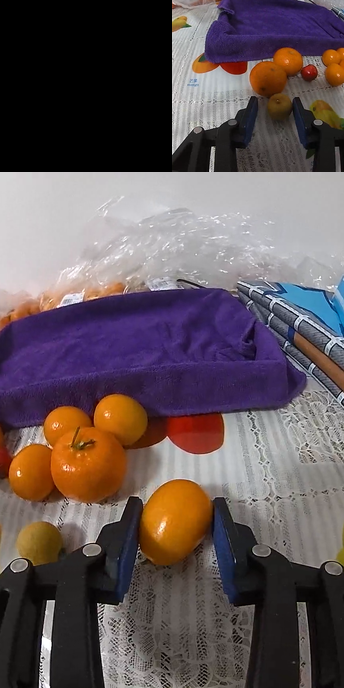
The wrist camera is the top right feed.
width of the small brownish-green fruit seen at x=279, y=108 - 2.5 centimetres
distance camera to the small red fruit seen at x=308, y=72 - 15.3 centimetres
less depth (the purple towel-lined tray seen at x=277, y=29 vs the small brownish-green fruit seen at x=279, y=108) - the small brownish-green fruit
